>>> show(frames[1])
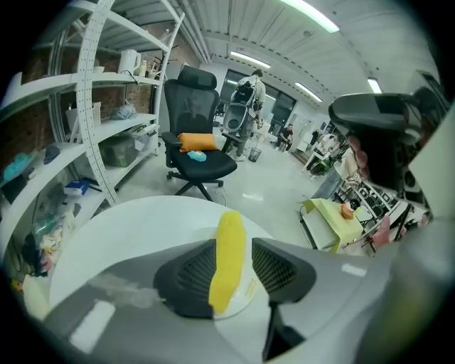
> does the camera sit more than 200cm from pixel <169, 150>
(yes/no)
no
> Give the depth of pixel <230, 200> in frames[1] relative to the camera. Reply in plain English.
Looks like 119.1cm.
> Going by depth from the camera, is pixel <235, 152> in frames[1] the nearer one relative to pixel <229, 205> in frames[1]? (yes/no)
no
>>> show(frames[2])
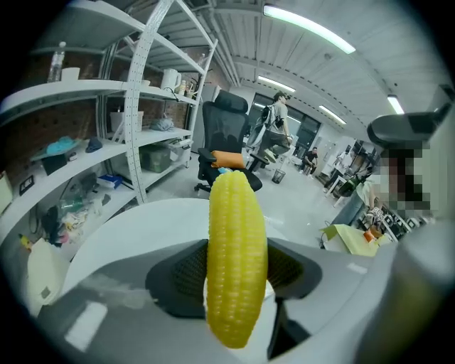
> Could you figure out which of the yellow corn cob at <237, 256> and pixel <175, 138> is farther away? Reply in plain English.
The farther one is pixel <175, 138>.
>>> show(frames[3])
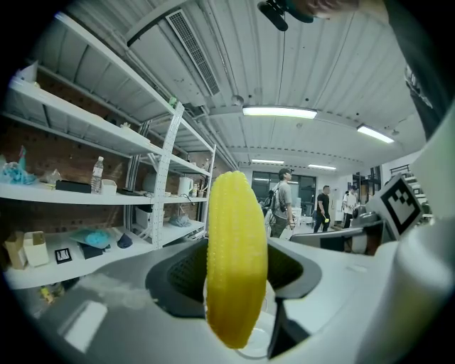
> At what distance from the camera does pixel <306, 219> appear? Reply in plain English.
Looks like 415.7cm.
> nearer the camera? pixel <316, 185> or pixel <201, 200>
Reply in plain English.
Pixel <201, 200> is closer.
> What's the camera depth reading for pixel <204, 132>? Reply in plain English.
Around 224.4cm.
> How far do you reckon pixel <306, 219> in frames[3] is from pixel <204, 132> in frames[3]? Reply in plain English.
Roughly 525.2cm.
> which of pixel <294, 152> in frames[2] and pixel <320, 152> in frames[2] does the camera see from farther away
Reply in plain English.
Farther: pixel <294, 152> in frames[2]
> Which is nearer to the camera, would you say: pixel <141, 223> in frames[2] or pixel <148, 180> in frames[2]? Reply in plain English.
Pixel <141, 223> in frames[2], by the look of it.
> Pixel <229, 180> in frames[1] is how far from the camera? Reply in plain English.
Roughly 146.0cm from the viewpoint.
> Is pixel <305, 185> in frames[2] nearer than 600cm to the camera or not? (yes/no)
yes
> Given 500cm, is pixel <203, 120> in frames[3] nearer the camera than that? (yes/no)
yes
